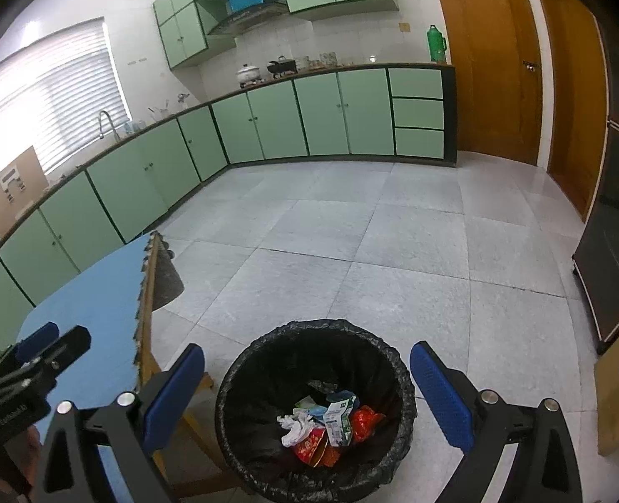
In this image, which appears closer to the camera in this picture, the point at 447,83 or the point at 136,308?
the point at 136,308

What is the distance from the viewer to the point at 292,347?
0.485 m

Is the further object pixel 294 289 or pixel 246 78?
pixel 246 78

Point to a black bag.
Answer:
(240, 387)

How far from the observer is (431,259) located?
3.212ft

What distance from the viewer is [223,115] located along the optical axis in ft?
7.091

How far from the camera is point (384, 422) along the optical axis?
0.399 meters

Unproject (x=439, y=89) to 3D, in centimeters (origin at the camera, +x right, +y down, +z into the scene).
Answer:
(88.1, -112.5, 132.6)

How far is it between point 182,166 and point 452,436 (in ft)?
7.956

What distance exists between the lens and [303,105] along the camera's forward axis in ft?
6.018

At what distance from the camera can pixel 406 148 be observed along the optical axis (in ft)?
5.705

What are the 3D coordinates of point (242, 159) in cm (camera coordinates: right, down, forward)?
(-68.7, -95.2, 245.9)

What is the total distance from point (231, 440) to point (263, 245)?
1011 millimetres

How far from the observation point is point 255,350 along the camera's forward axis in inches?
18.07

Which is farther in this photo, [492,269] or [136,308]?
[492,269]

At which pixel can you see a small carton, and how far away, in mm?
(338,417), 444 mm

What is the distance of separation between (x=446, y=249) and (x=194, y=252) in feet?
4.330

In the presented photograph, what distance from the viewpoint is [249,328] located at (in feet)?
2.901

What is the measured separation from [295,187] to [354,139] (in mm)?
635
